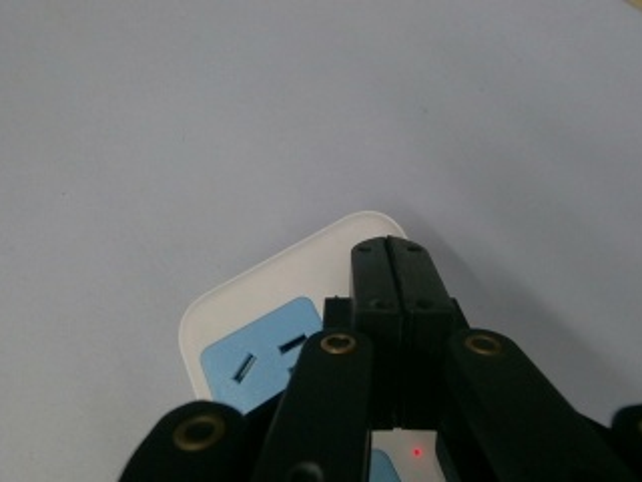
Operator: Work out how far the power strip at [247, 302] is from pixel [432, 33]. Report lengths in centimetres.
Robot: 12.8 centimetres
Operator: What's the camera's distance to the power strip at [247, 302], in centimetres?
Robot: 12.2 centimetres
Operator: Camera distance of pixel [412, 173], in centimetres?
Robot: 15.4 centimetres
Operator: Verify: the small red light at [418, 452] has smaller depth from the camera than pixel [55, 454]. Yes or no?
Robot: Yes
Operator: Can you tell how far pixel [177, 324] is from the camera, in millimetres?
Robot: 157 millimetres
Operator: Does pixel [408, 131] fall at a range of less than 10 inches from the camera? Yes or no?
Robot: Yes
